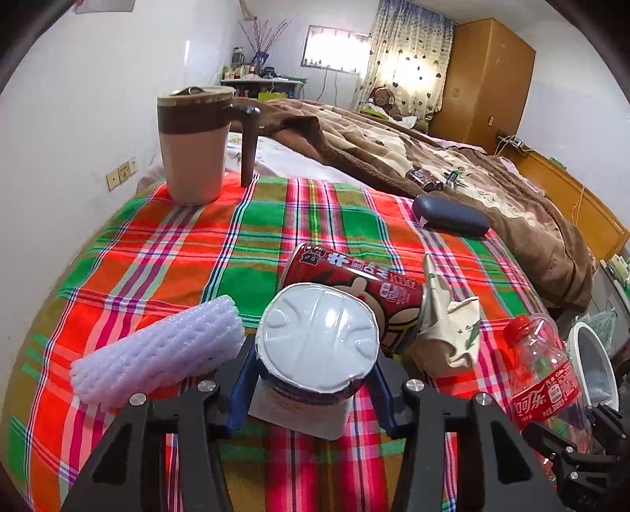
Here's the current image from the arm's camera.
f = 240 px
So how far away from us is the point at x=409, y=197 in this picture? (Unit: cm)
Answer: 49
When you look at this picture and think about how far things are from the camera, which would you say is nearer, the point at x=254, y=462 or the point at x=196, y=284?
Answer: point at x=254, y=462
Of the point at x=336, y=203 and the point at x=243, y=471, is the latter farther from the camera? True or false?
Answer: False.
What's the distance from my viewpoint to the point at x=155, y=173? (Unit: cm)
Answer: 43
From the viewpoint of this shot, is the point at x=373, y=372 under 4cm away? True or false?
Answer: False.
The point at x=254, y=462 is how far from the point at x=336, y=203? (Unit: cm)
Answer: 27
